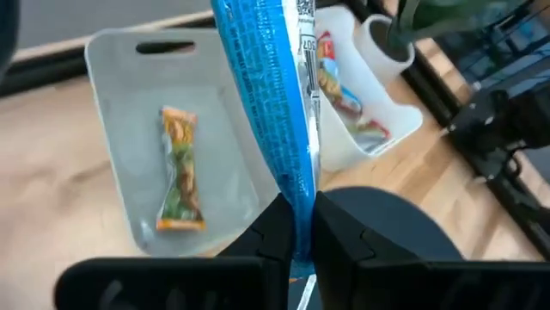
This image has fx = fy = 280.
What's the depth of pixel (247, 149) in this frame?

31.8 cm

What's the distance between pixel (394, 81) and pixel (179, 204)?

44.3 cm

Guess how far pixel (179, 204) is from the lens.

25.5 cm

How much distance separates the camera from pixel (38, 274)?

22.0 cm

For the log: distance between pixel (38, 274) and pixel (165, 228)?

9.9 cm

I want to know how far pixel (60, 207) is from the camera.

24.2 cm

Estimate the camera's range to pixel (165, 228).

25.7 cm

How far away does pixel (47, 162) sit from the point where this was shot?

25.0 cm

